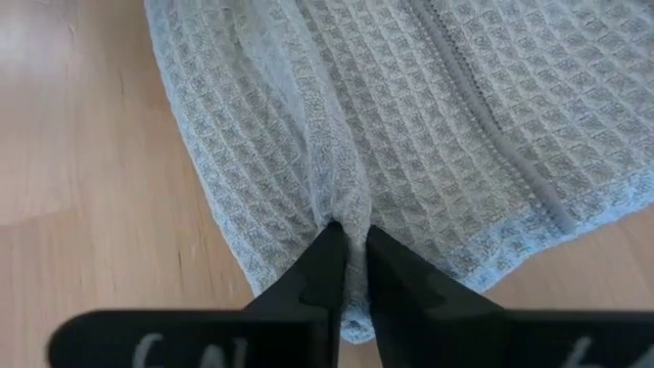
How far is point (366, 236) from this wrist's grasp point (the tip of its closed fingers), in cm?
1.2

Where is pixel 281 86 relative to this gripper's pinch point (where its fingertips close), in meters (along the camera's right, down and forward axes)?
(-0.025, -0.052, 0.005)

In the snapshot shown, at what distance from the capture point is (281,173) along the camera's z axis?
4.25 inches

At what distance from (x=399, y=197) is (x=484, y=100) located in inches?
1.66

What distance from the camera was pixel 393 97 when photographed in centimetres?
11.1

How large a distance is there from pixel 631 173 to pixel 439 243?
5.7cm

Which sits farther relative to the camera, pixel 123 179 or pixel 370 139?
pixel 123 179

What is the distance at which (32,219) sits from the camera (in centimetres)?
13.3

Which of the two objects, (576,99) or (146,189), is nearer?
(576,99)

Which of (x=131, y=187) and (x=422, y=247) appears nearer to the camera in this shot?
(x=422, y=247)

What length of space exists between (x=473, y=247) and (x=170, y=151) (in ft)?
0.359

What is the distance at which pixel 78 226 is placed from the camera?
0.129 metres

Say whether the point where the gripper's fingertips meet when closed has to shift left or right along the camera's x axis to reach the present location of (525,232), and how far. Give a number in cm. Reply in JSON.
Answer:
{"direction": "right", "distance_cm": 4.8}

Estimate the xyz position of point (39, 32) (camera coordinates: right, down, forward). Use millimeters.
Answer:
(-128, -67, 147)

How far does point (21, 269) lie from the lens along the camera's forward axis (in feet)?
0.425

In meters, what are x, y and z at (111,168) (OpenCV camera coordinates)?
(-0.084, -0.006, 0.130)

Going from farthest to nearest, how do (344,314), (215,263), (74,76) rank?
(74,76), (215,263), (344,314)

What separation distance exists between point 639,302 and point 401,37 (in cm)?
10.8

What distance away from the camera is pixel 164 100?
0.129 m

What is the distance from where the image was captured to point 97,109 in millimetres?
136

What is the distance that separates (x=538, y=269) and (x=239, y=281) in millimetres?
93

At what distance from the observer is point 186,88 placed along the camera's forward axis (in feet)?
0.392

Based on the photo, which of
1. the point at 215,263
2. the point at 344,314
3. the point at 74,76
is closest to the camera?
the point at 344,314

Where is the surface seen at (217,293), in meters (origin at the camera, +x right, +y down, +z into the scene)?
(-0.037, 0.038, 0.114)

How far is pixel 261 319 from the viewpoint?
34 mm

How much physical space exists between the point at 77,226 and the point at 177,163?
4.9 centimetres

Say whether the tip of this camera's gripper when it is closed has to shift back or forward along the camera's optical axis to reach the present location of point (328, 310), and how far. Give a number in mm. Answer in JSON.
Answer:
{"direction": "back", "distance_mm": 52}
